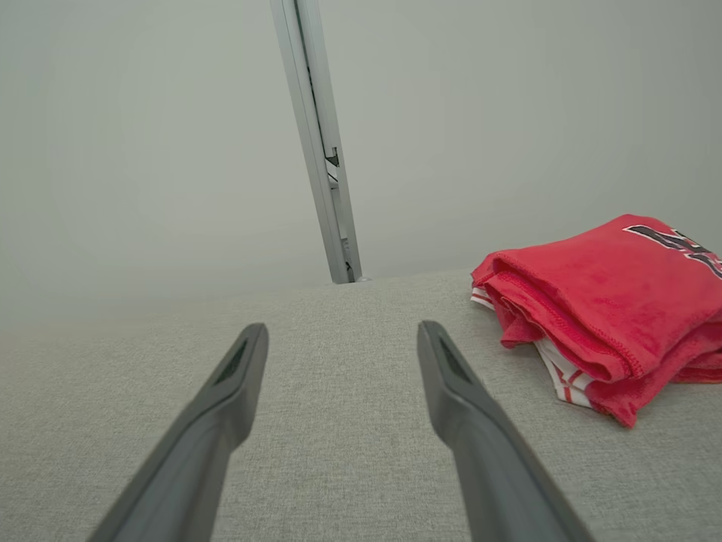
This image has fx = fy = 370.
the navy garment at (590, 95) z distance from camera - No navy garment visible
